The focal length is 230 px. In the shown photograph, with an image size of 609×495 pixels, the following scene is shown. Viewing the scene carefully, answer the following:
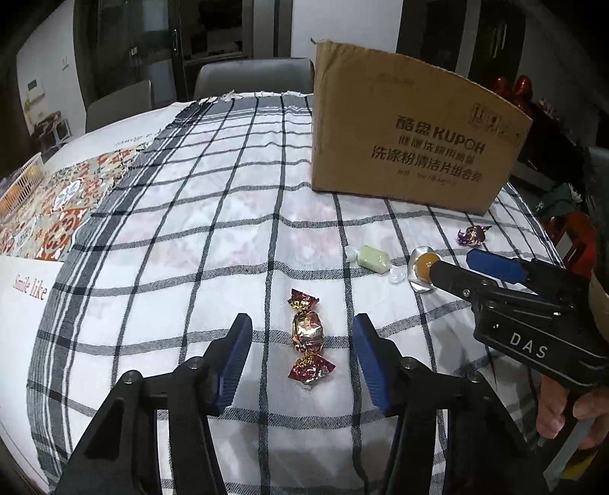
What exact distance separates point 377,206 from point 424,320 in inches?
4.97

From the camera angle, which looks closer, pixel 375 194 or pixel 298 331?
pixel 298 331

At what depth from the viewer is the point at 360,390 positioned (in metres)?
0.125

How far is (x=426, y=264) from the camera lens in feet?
0.563

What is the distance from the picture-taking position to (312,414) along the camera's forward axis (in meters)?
0.115

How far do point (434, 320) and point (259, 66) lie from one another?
2.478 feet

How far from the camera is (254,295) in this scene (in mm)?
163

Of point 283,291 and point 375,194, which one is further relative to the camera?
point 375,194

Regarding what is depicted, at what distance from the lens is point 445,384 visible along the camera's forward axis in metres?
0.061

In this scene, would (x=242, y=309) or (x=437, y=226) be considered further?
(x=437, y=226)

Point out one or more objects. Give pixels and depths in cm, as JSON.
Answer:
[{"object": "red-gold candy", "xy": [306, 330], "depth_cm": 13.1}]

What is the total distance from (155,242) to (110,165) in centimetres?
28.8

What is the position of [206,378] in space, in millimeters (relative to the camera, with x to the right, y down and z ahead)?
(-33, 42, 69)

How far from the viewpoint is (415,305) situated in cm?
16.3

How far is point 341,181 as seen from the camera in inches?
8.74

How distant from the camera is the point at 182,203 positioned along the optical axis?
0.223 metres

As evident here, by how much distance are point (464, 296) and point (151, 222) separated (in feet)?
0.905

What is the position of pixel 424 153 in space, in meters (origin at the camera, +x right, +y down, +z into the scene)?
(0.116, -0.100, 0.184)
